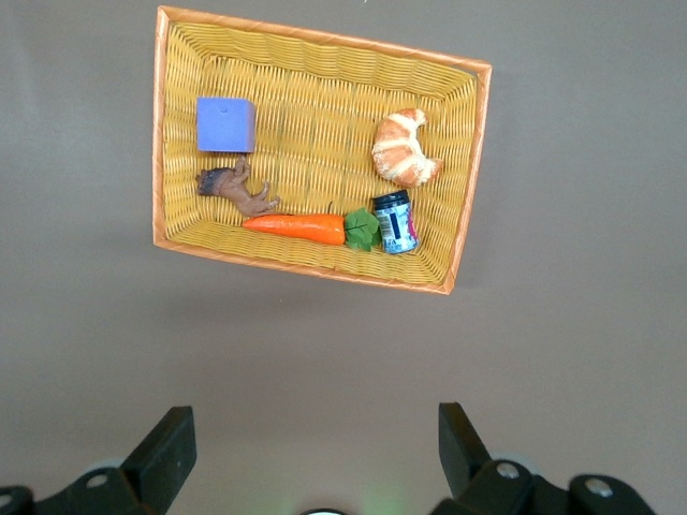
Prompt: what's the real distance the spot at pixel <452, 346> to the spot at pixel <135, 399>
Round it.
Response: Around 0.49 m, point to point.

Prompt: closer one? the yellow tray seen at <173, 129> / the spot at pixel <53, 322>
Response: The closer one is the yellow tray seen at <173, 129>.

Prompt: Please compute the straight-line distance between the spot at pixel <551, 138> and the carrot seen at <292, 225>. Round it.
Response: I'd say 0.37 m.

